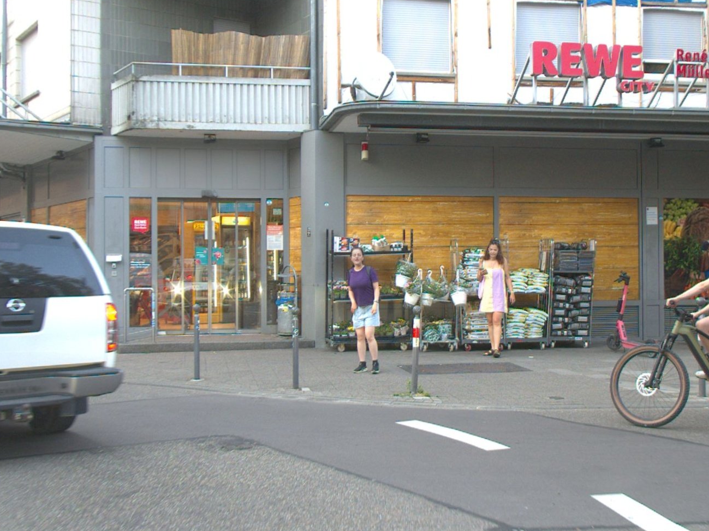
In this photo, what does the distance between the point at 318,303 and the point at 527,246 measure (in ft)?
12.5

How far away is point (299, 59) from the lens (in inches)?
589

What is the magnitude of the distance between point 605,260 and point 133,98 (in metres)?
8.55

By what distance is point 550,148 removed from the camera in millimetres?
15452

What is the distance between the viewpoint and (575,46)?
51.3ft

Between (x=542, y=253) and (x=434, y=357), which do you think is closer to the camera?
(x=434, y=357)

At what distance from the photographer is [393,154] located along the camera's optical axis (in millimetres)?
14918

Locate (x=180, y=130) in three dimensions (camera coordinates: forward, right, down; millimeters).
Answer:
(14701, -2915, -2165)

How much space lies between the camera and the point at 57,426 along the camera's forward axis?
7.60 metres

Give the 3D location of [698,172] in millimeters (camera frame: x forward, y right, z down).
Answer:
(15926, 6217, -1616)

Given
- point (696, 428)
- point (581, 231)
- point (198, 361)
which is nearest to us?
point (696, 428)

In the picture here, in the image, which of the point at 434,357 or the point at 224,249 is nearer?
the point at 434,357

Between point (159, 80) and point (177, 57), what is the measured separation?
0.49 meters

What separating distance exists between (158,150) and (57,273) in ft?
26.1

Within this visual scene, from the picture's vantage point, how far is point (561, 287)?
47.7 ft

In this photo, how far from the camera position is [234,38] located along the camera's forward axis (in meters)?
14.7

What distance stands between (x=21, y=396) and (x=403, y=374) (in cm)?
562

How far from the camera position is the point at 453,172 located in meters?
15.1

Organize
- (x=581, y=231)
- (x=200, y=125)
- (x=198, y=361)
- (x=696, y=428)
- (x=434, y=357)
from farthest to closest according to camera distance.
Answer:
(x=581, y=231) > (x=200, y=125) > (x=434, y=357) > (x=198, y=361) > (x=696, y=428)

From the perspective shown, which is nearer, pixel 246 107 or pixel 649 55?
pixel 246 107

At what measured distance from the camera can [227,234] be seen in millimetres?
18806

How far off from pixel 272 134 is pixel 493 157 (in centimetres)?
384

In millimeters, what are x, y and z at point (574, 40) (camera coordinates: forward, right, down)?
(15708, 3941, -3843)
